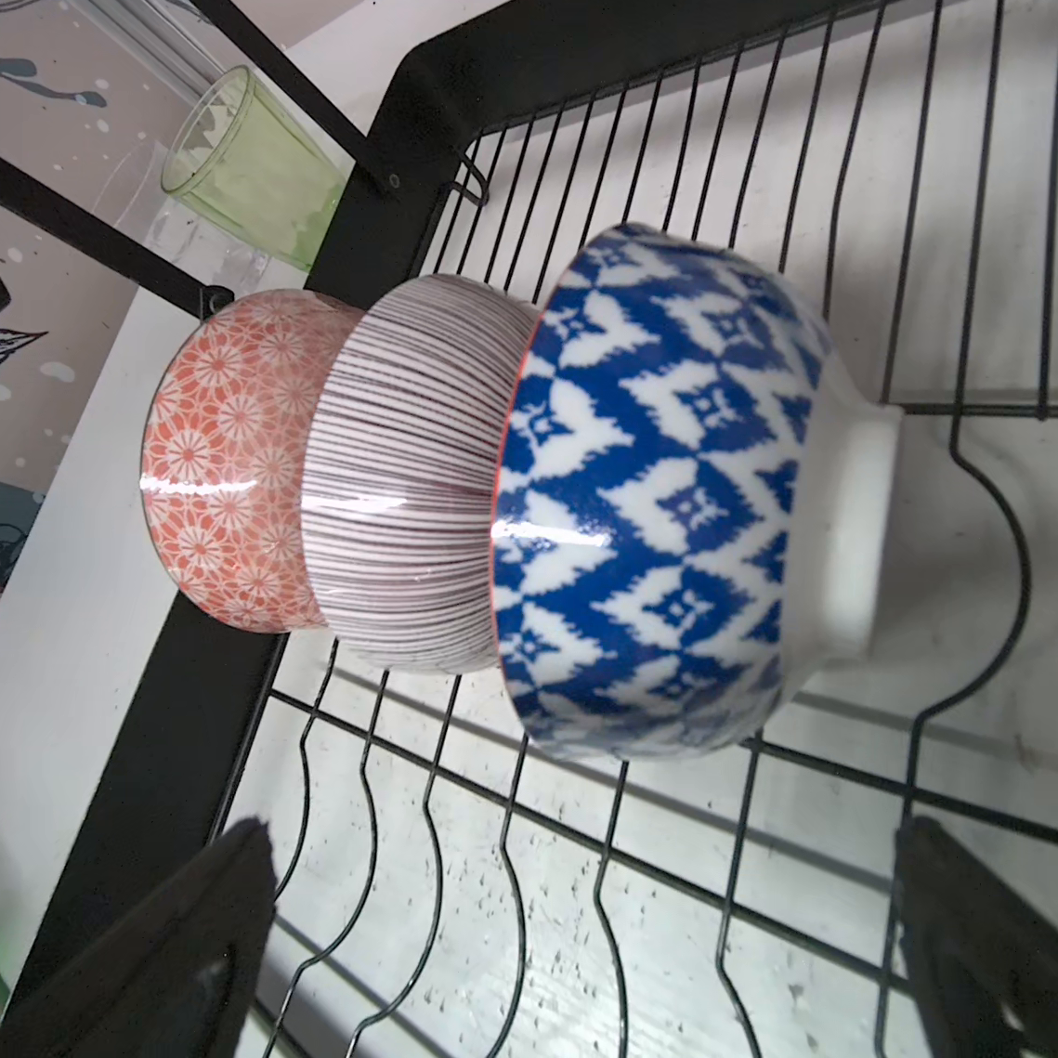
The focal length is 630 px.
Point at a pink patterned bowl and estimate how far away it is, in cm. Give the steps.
Position in the image: (226, 437)
Edges: (223, 622), (263, 292)
Span in the image = √((263 − 223)² + (622 − 292)²) = 332 px
True span ≈ 10.1 cm
Distance = focal length × true span / span in the image = 630 × 10.1 / 332 = 19.2 cm
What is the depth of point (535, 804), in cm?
21.2
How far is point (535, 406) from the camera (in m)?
0.104
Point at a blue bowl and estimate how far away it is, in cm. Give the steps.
Position in the image: (659, 421)
Edges: (498, 475), (791, 516)
Span in the image = √((791 − 498)² + (516 − 475)²) = 296 px
True span ≈ 4.9 cm
Distance = focal length × true span / span in the image = 630 × 4.9 / 296 = 10.4 cm
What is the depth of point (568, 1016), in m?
0.186
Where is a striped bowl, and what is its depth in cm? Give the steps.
Position in the image: (411, 410)
Edges: (387, 667), (435, 276)
Span in the image = √((435 − 387)² + (667 − 276)²) = 394 px
True span ≈ 9.7 cm
Distance = focal length × true span / span in the image = 630 × 9.7 / 394 = 15.5 cm
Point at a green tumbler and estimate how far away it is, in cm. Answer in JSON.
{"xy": [250, 173], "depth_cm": 35.2}
